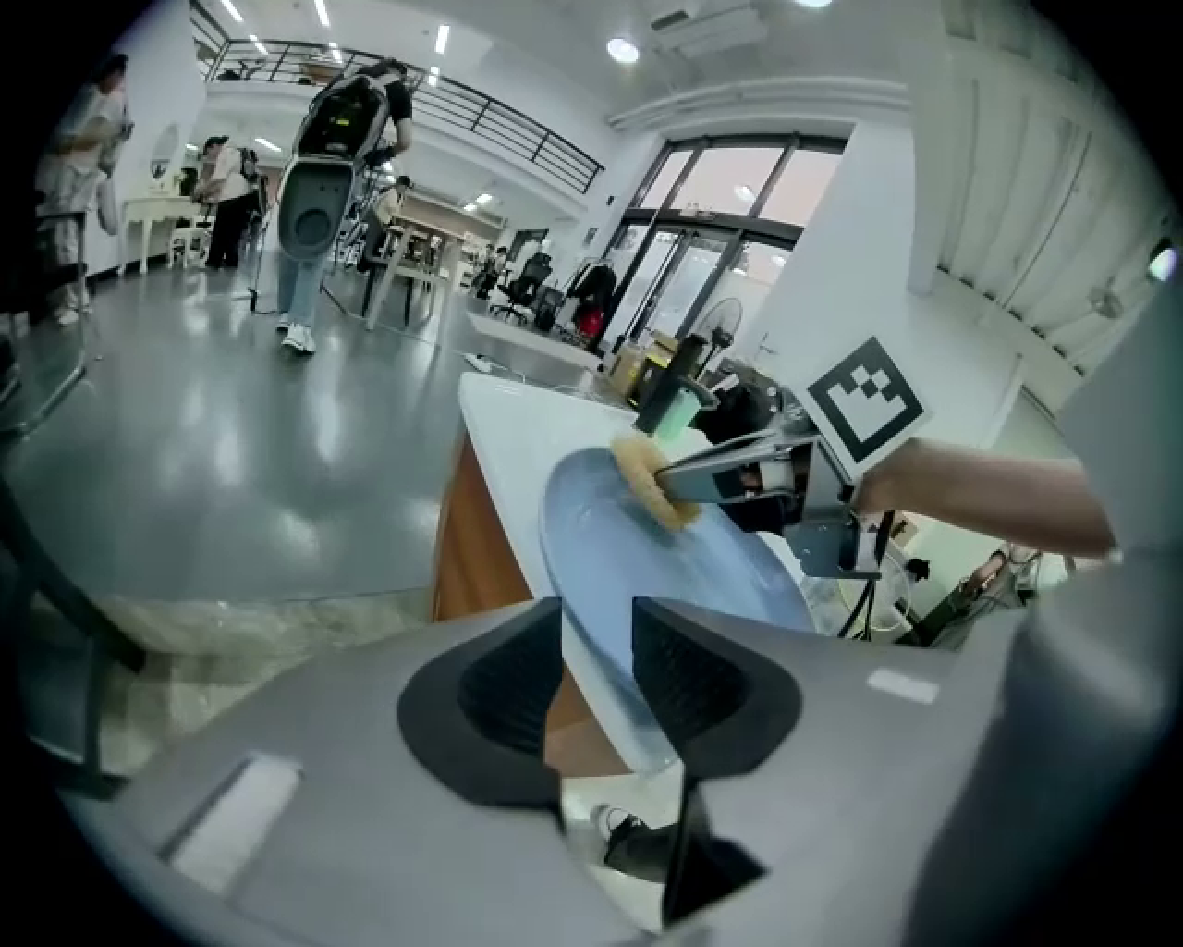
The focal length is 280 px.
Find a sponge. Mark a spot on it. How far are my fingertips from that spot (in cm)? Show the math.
Where the fingertips would meet: pixel (615, 594), depth ~ 11.0 cm
Sponge: pixel (638, 459), depth ~ 22.3 cm
Ahead = object depth - fingertip depth = 22.3 - 11.0 = 11.3 cm
Right of the fingertips ~ 2.6 cm
Down from the fingertips ~ -5.9 cm
Total distance = sqrt(ahead**2 + right**2 + down**2) = sqrt(11.3**2 + 2.6**2 + (-5.9)**2) = 13.0 cm
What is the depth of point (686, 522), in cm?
21.9
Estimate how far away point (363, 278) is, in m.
2.01
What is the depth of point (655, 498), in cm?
21.7
